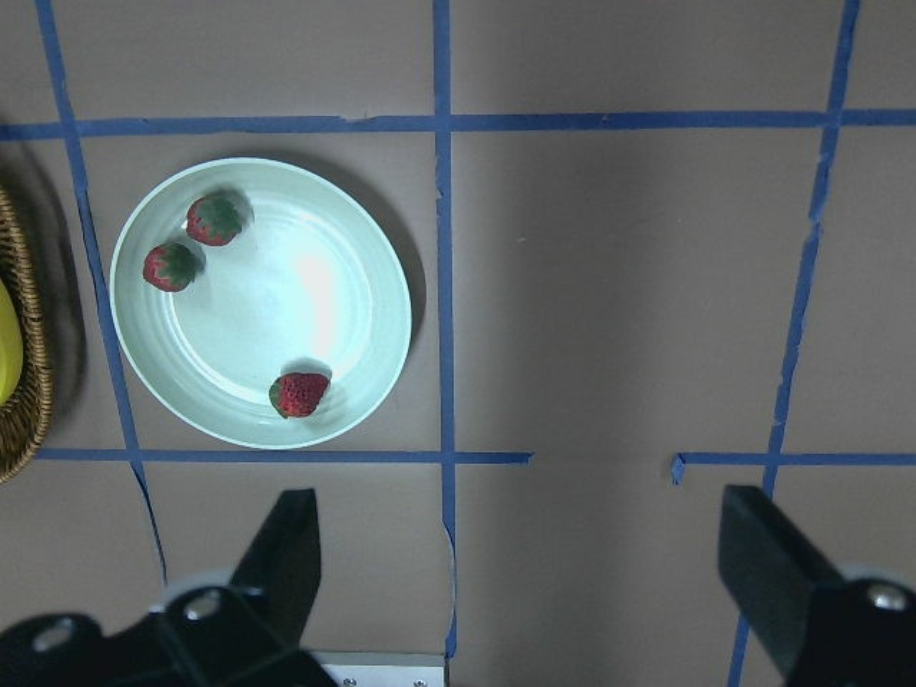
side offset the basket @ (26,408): 0.328 m left
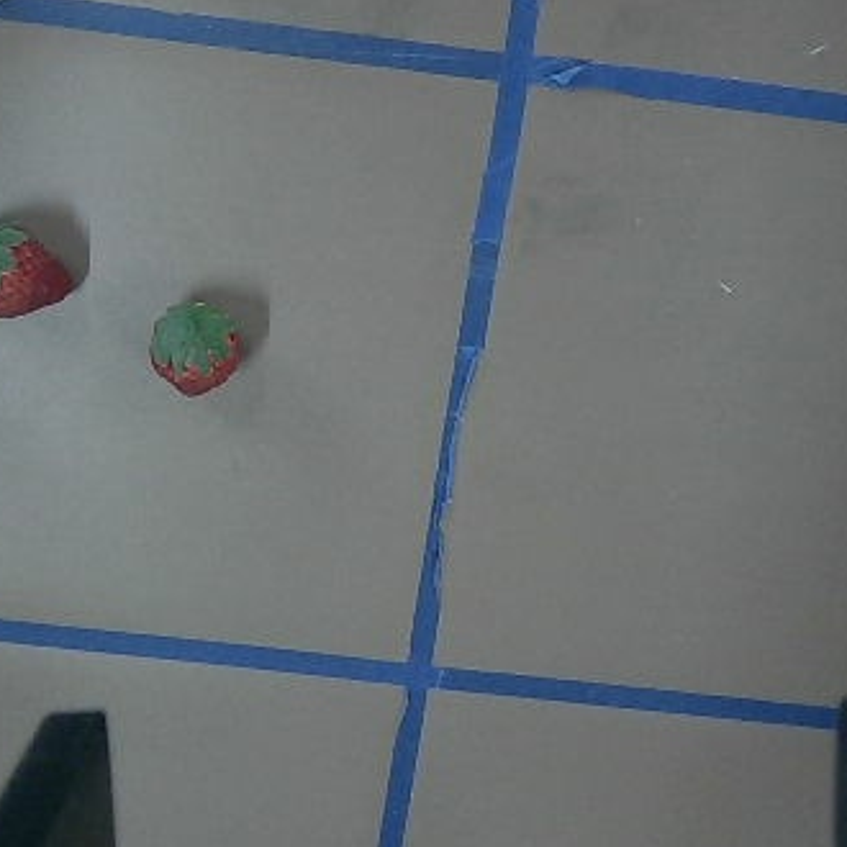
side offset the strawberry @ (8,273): 0.136 m left
